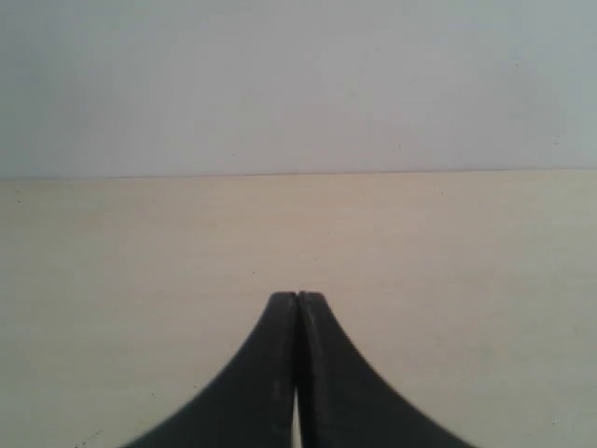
Seen from the camera, pixel <367, 260> lies at a depth of 50.3cm.
The direct distance between pixel <367, 260> and pixel <254, 29> works out to 33.3cm.
Pixel <66, 99> appears at a camera distance of 62.4cm.
Between pixel <173, 288> and pixel <254, 29>, the one that lies farther from the camera is pixel <254, 29>.
The camera is separated from pixel <292, 36> by 60.9cm.
From where the picture was taken, pixel <289, 27> is about 60.3cm away.
